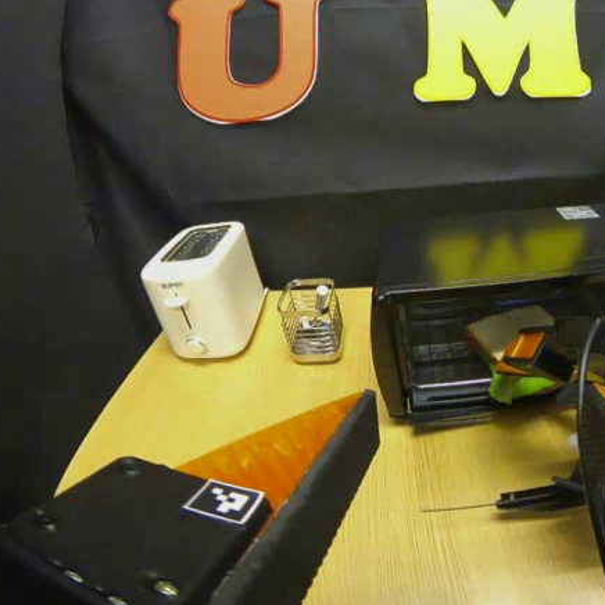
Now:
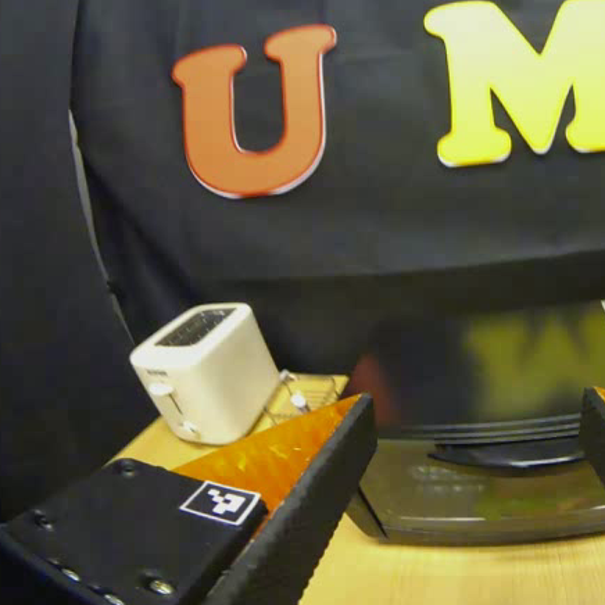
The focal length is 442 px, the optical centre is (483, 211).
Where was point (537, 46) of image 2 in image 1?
[503, 10]
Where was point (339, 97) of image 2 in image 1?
[330, 40]
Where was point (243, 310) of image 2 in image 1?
[237, 227]
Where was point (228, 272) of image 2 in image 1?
[214, 194]
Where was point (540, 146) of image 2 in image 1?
[499, 90]
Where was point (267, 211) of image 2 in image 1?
[254, 137]
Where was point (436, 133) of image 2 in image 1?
[413, 75]
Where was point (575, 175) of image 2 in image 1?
[525, 116]
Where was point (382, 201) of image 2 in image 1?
[363, 131]
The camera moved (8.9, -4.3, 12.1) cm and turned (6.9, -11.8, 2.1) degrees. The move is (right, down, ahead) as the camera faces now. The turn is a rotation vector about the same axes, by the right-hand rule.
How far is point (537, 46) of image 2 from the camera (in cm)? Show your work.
Match in image 1: (503, 10)
Lens distortion: too large to triangulate
Depth by eye ≈ 62.2 cm
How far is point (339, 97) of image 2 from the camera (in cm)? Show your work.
Match in image 1: (330, 40)
Lens distortion: too large to triangulate
Depth by eye ≈ 60.4 cm
